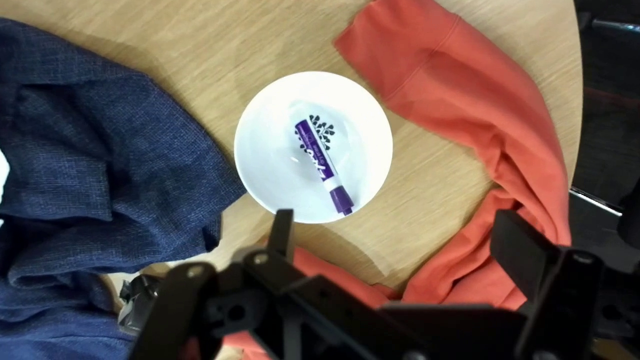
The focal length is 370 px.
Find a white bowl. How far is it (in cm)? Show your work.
Position in the image: (265, 134)
Opposite edges: (234, 147), (392, 147)
Span in pixels = 392 − 234 = 158 px
Physical span ≈ 14.7 cm
Depth = focal length × physical span / span in pixels = 370 × 14.7 / 158 = 34.4 cm
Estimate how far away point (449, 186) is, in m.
0.434
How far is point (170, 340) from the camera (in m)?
0.082
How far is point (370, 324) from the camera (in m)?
0.080
